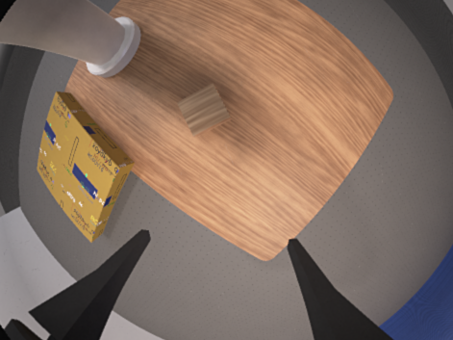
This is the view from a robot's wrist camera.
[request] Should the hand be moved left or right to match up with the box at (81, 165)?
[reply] left
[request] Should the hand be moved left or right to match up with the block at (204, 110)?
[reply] left
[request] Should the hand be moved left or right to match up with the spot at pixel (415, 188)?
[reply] right
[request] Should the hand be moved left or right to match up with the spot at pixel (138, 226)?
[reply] left
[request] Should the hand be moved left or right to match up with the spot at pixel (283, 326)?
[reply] right
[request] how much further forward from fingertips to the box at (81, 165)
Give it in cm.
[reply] 6.7 cm
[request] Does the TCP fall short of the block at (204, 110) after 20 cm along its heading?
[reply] no
